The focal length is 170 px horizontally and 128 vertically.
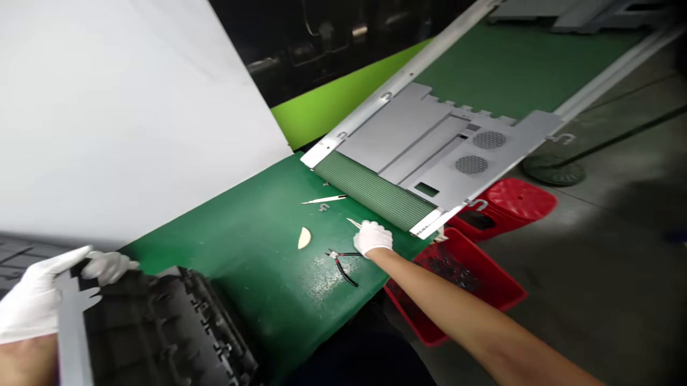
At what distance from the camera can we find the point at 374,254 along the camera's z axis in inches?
16.34

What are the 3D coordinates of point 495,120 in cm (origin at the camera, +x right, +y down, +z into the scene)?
(37.7, -23.8, 44.8)

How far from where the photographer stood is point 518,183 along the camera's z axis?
39.28 inches

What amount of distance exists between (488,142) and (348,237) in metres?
0.507

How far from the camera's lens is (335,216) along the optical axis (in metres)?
0.607

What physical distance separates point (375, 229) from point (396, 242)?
12.2cm

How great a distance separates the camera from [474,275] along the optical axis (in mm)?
1158

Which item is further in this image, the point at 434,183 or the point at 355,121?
the point at 355,121

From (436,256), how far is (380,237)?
104.4 cm

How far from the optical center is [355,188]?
0.548 m

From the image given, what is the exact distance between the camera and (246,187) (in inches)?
25.85

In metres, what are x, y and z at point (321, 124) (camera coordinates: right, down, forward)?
(-0.110, -0.446, 0.834)

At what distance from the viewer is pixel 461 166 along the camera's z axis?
0.434 meters

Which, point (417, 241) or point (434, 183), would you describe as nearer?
point (434, 183)

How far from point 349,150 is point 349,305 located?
59.9 cm

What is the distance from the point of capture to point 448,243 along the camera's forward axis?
1.185 m

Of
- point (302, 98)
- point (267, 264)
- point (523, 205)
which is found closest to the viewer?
point (267, 264)

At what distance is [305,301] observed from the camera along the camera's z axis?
46.9 cm

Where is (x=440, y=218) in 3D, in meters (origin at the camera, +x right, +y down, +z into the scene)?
(0.249, 0.089, 0.455)

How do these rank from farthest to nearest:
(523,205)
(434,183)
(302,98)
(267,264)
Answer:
(523,205) > (302,98) > (267,264) > (434,183)

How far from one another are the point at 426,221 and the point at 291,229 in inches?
16.61

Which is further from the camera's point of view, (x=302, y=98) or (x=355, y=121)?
(x=302, y=98)

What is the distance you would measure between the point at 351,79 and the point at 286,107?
36.3 cm
